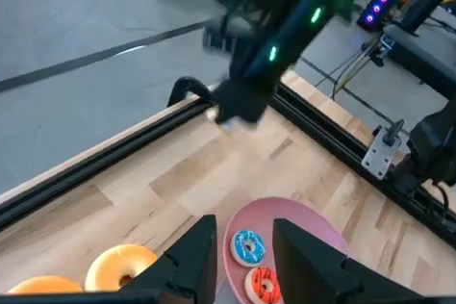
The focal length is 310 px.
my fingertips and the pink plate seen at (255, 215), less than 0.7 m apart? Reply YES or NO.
YES
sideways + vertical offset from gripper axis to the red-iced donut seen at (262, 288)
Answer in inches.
Right 1.5 in, then down 7.8 in
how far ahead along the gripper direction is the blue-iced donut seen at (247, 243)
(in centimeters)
25.7 cm
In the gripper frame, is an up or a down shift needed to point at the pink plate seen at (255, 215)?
Down
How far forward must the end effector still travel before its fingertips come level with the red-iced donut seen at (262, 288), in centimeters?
20.8 cm
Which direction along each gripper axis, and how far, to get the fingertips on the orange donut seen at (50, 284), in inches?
Left 6.9 in, then down 5.7 in, then forward 5.8 in
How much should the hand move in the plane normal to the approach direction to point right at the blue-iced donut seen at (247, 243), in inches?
Right 0.9 in, then down 6.6 in
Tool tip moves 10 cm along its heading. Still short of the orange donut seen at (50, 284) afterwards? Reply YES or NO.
YES
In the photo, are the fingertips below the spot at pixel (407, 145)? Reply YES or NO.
YES
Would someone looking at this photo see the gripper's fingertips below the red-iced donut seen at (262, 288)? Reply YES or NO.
NO
